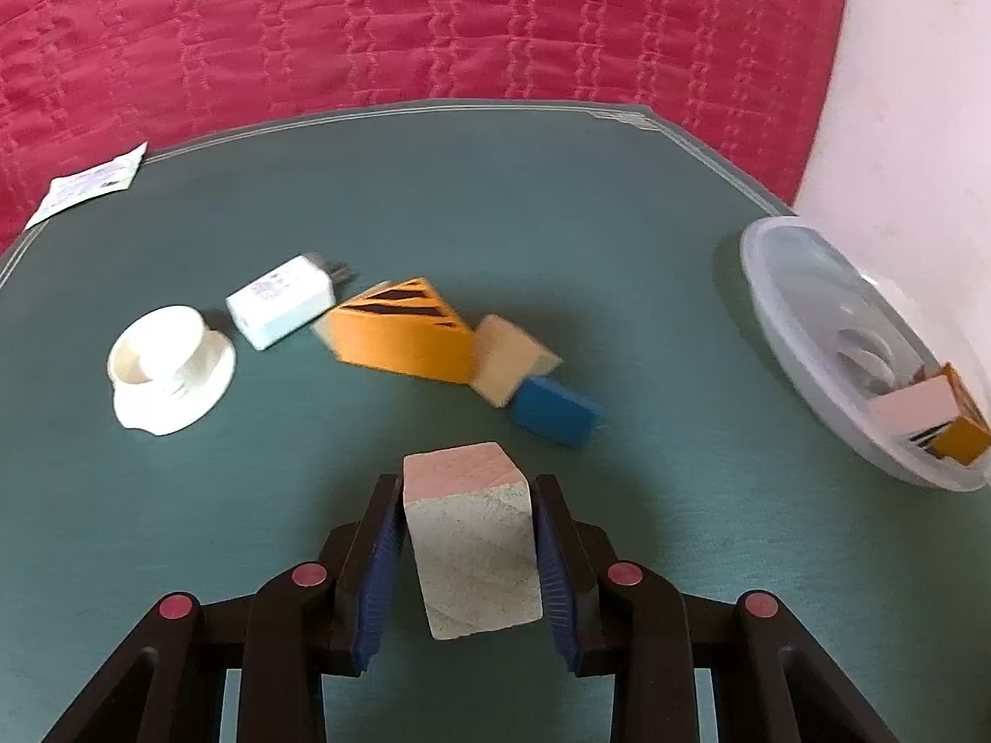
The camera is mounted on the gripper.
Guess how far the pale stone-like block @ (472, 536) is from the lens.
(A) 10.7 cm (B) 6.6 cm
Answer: A
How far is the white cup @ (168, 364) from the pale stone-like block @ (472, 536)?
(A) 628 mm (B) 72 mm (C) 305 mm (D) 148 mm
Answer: D
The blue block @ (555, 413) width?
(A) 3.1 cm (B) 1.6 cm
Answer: A
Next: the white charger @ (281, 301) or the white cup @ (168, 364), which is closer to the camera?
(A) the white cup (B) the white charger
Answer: A
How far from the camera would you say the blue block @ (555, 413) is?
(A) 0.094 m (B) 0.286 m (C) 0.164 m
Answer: C
